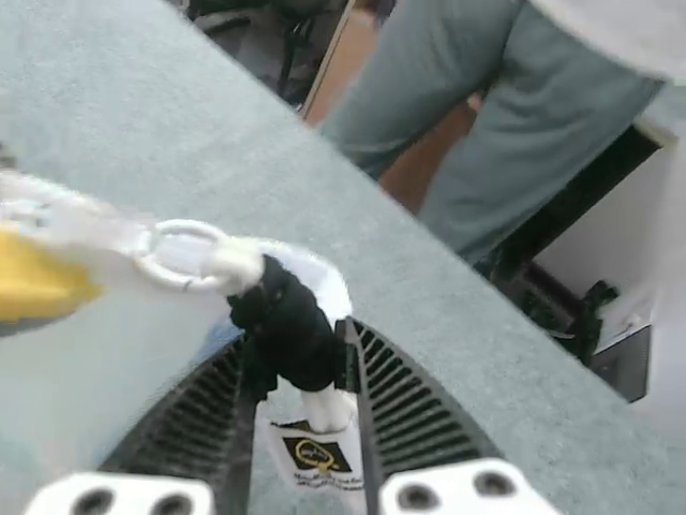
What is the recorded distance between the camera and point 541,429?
1.388 ft

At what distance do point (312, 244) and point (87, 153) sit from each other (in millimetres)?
197

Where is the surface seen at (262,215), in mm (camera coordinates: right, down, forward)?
(-67, -33, 430)

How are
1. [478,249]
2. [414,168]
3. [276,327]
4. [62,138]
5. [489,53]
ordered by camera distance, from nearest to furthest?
1. [276,327]
2. [62,138]
3. [489,53]
4. [478,249]
5. [414,168]

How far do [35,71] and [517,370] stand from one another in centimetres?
50.4

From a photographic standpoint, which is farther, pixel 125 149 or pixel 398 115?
pixel 398 115

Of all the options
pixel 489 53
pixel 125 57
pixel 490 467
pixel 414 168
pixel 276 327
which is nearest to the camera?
pixel 490 467

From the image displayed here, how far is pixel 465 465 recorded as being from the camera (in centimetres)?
7.9

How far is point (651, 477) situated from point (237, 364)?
0.494 metres

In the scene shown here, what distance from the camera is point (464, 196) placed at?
0.760 meters

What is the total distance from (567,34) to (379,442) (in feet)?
2.008

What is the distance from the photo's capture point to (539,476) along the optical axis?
0.393 meters

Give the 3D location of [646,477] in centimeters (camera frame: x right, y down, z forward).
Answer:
(28.5, 20.7, 44.4)

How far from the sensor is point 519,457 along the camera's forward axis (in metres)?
0.396

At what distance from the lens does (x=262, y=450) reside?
1.025ft

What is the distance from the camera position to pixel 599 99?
0.594 metres

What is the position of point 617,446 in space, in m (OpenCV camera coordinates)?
(0.261, 0.181, 0.452)

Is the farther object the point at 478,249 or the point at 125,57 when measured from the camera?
the point at 478,249

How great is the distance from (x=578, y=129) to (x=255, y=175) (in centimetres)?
43.4

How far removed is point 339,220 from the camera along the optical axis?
0.468 meters

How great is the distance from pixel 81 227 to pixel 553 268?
156.1cm

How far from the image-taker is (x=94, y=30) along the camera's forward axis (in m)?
0.482
